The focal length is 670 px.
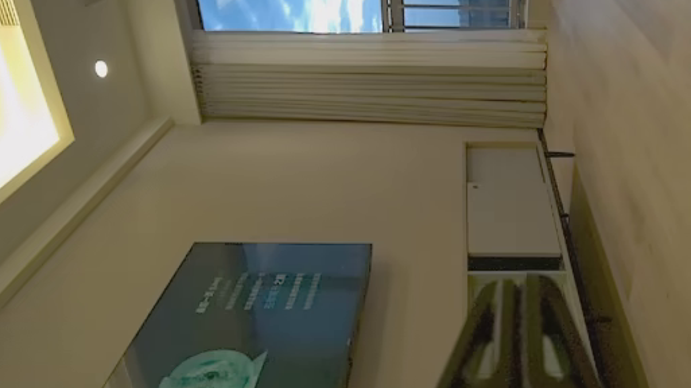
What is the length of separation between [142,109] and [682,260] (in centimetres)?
377.6

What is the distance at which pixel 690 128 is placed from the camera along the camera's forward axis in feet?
4.51

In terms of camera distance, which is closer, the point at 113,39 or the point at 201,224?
the point at 201,224

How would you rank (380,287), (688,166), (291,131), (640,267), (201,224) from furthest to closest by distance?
(291,131), (201,224), (380,287), (640,267), (688,166)

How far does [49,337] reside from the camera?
2.75m

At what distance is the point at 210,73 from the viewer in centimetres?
444.8

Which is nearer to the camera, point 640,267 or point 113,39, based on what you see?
point 640,267

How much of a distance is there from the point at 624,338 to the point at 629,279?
198mm

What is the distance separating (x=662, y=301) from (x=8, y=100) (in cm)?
338.4

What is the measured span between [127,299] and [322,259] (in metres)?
0.76

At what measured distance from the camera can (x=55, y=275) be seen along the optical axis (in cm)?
314.9

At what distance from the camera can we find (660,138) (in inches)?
63.69

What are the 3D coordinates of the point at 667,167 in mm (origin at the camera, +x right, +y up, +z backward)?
(792, 64, -1547)

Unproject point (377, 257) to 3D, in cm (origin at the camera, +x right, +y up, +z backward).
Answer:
(14.1, -26.9, -284.6)

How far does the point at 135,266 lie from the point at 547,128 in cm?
224.0

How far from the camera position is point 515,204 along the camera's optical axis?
2.45m

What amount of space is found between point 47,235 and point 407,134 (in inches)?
72.54

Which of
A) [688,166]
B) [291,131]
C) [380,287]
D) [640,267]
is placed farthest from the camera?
[291,131]

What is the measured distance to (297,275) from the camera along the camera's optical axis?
2665 millimetres

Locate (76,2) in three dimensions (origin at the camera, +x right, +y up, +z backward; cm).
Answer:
(-143.1, 105.2, -411.7)

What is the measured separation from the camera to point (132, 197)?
369.6 cm

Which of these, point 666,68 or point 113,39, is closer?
point 666,68

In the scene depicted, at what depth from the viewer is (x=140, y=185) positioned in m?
3.80
